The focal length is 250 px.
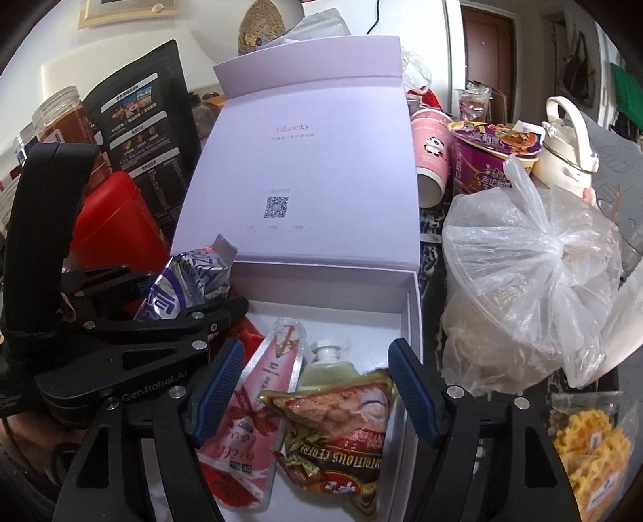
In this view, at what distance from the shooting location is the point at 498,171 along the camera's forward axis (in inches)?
8.64

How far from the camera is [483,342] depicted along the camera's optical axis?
11.9 cm

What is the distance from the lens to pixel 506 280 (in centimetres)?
10.8

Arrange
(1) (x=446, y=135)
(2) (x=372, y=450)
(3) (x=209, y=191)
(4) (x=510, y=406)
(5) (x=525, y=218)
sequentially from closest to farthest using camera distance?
(4) (x=510, y=406) → (2) (x=372, y=450) → (5) (x=525, y=218) → (3) (x=209, y=191) → (1) (x=446, y=135)

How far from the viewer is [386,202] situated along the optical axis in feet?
0.588

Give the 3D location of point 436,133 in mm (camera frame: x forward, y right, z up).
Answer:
(295, 163, 183)

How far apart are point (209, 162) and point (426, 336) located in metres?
0.270

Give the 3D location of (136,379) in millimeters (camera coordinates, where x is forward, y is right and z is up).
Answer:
(65, -68, -43)

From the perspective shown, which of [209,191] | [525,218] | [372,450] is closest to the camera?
[372,450]

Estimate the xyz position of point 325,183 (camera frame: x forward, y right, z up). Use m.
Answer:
(0.194, 0.003, 0.062)

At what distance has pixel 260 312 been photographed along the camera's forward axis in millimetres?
220

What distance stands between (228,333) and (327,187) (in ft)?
0.443

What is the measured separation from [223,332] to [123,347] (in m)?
0.093

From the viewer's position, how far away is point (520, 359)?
0.313ft

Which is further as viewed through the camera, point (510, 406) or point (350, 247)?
point (350, 247)

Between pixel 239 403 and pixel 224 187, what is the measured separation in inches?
7.32

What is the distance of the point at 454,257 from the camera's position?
133 mm

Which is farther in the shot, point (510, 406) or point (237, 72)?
point (237, 72)

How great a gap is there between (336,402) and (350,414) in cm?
1.0

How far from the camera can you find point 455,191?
0.297 meters

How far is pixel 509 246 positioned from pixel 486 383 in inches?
3.86

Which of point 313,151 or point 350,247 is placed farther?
point 313,151

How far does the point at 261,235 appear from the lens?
194 mm
